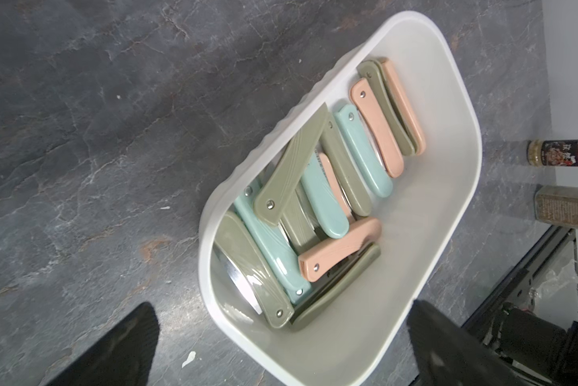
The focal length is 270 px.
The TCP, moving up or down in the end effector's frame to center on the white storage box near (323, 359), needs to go 12 cm down.
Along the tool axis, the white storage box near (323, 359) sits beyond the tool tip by 5 cm.
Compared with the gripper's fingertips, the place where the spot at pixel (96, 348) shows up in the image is lower.
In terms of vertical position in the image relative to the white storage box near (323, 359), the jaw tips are further up.
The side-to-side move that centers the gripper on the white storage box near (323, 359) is 3 cm to the right.
